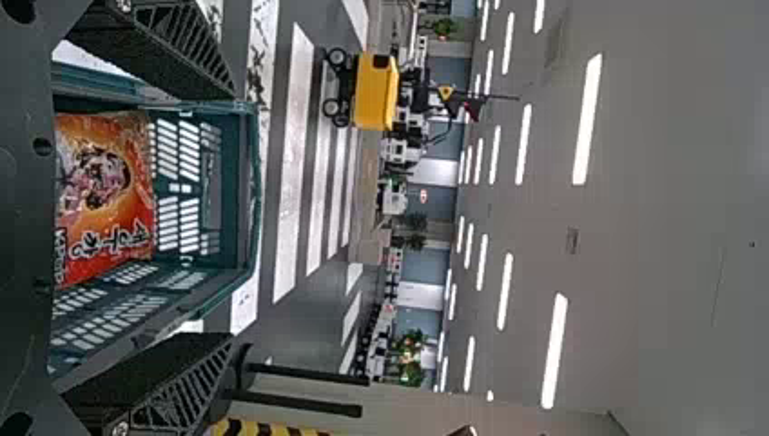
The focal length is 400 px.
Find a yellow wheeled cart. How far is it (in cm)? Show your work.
Pixel: (376, 89)
Edges: (359, 127), (362, 53)
Span in pixels = √((362 - 359)² + (127 - 53)²) = 74 px
Real span ≈ 75.1 cm
Distance = focal length × real span / span in pixels = 400 × 75.1 / 74 = 405.9 cm
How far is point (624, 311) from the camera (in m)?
2.88
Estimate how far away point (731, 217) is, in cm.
201.0
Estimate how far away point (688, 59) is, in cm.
251.1
